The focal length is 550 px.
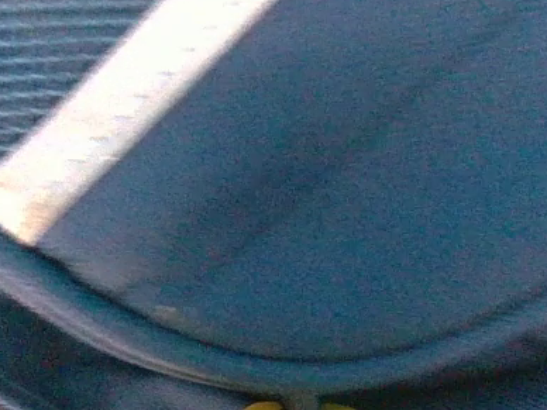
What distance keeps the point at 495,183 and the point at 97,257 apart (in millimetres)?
58

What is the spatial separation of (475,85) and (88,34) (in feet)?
0.17

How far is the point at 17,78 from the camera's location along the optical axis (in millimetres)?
77

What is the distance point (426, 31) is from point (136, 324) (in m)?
0.06

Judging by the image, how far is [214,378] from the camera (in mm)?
85

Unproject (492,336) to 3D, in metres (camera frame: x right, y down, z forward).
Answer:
(0.035, 0.021, 0.084)

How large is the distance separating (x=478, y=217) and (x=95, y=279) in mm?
57

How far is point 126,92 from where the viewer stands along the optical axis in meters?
0.07

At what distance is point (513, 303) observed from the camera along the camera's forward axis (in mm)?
83

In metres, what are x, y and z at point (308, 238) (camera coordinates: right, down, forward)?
(0.005, 0.005, 0.082)

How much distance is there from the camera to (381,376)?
0.09m

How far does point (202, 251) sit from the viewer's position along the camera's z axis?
0.08 m

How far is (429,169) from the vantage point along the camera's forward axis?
77 millimetres

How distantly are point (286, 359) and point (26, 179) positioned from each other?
1.85 inches

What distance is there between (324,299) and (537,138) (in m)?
0.04

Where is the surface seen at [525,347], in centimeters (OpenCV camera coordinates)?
(4.0, 2.3, 8.5)

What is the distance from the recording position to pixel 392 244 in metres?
0.08

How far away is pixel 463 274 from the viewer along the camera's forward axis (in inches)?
3.21
